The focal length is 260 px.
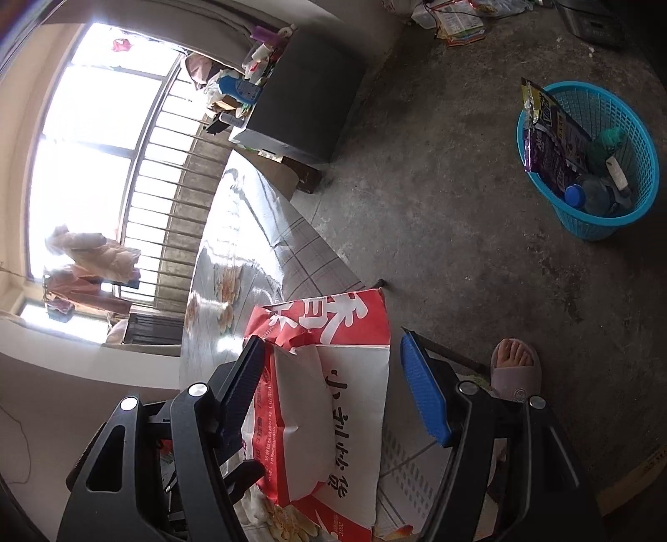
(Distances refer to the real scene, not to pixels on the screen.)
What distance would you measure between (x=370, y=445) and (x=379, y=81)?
1254 mm

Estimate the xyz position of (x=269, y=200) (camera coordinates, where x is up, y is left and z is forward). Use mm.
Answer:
(83, 68, 270)

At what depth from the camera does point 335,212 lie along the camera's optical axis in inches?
39.41

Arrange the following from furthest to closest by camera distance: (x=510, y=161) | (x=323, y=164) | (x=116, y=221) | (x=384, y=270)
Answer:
1. (x=116, y=221)
2. (x=323, y=164)
3. (x=384, y=270)
4. (x=510, y=161)

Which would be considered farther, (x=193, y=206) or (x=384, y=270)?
(x=193, y=206)

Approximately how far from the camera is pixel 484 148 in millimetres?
527

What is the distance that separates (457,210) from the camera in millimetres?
587

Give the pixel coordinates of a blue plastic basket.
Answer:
(604, 221)

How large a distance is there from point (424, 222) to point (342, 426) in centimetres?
64.9

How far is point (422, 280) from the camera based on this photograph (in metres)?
0.649

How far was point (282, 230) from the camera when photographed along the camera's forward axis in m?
0.229

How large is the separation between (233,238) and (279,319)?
0.705 feet

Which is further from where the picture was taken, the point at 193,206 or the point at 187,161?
the point at 193,206

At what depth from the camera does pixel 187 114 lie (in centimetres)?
168.1

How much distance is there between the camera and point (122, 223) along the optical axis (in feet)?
5.902

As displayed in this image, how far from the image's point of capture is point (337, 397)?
121 millimetres

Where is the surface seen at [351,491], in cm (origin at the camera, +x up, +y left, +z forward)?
(-11.6, -1.1, 10.1)

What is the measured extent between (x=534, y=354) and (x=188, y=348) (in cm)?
77.9
